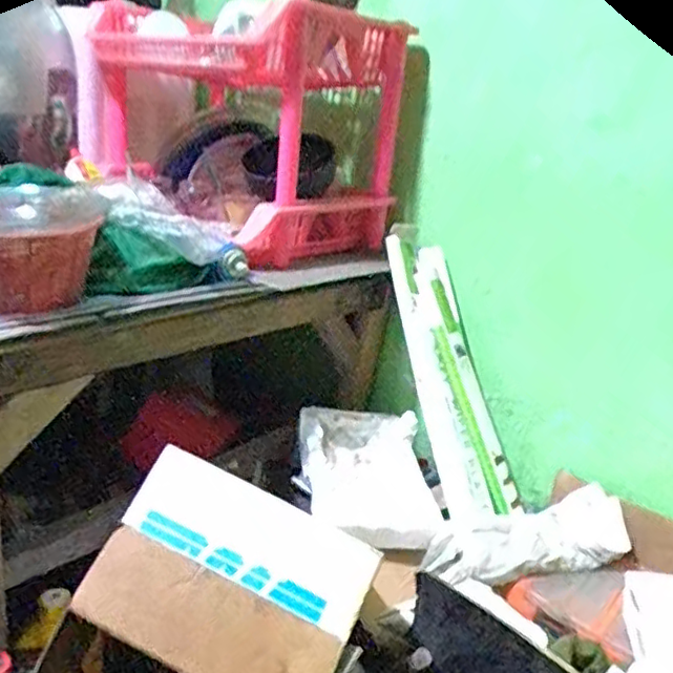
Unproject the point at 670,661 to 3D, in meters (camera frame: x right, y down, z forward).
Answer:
(0.366, 0.357, 0.721)

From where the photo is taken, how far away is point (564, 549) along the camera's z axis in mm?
889

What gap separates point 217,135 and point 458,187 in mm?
399

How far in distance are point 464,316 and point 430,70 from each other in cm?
38.3

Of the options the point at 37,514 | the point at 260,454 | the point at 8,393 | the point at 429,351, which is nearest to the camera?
the point at 8,393

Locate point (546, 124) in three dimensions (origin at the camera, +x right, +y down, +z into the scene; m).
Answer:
(0.307, -0.310, 0.955)

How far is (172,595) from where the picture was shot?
657 millimetres

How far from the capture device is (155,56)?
989 mm

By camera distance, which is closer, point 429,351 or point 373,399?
point 429,351

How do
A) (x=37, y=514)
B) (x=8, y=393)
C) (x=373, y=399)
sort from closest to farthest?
(x=8, y=393) < (x=37, y=514) < (x=373, y=399)

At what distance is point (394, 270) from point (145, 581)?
0.559 m

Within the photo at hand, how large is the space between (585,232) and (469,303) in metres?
0.201

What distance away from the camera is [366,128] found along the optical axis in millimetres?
1109

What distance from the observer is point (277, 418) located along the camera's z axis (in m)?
1.097

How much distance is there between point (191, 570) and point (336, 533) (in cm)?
15.9

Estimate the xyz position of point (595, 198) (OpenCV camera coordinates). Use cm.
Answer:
(36.6, -19.4, 92.5)

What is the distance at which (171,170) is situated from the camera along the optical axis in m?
1.020

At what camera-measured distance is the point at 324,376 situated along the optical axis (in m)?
1.118

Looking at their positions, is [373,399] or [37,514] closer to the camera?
[37,514]

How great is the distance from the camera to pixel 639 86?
2.805 ft

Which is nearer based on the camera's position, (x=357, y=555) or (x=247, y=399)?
(x=357, y=555)

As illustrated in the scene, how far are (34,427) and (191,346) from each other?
0.231 meters

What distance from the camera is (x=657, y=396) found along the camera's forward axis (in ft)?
2.915
